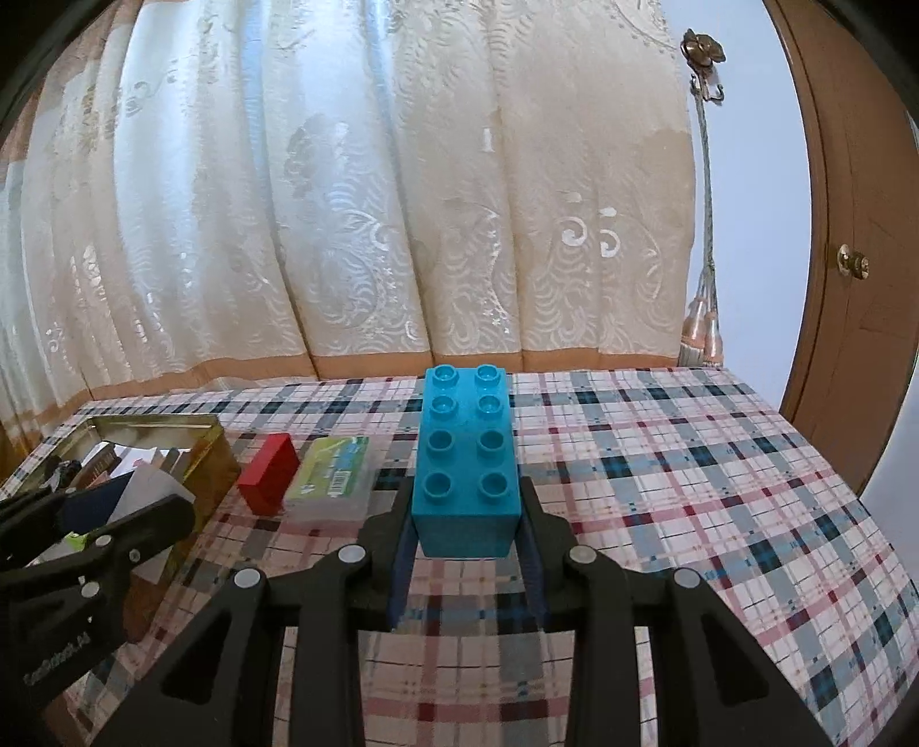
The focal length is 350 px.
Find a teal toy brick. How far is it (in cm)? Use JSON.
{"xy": [466, 460], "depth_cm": 10.7}
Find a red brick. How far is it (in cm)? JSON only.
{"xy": [269, 473], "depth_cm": 21.9}
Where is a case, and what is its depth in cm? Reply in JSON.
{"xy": [332, 473], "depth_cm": 21.8}
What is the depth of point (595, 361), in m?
0.384
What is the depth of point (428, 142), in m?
0.279
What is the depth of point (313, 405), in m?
0.356
